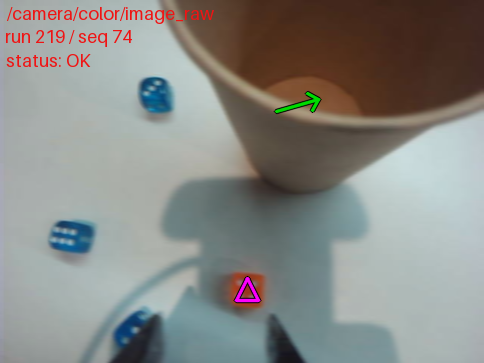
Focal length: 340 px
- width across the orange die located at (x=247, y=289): 12 millimeters.
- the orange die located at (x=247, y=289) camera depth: 125 millimeters.
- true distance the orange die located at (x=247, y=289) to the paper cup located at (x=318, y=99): 85 millimeters.
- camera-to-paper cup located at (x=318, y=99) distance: 150 millimeters.
